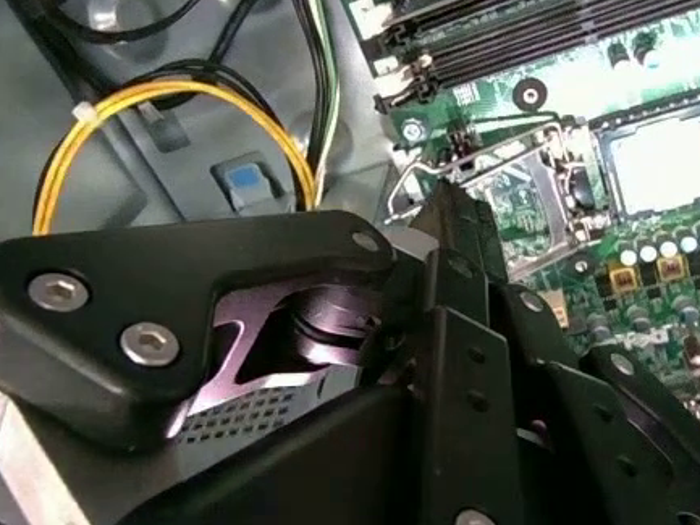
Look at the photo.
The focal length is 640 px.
Pixel (76, 483) closer than 4 centimeters to the lens? (Y/N) N
Could you check if pixel (616, 88) is closer to the camera than 30 centimeters? (Y/N) Y
Given pixel (244, 477) and pixel (584, 105), return the one farther from the camera. pixel (584, 105)
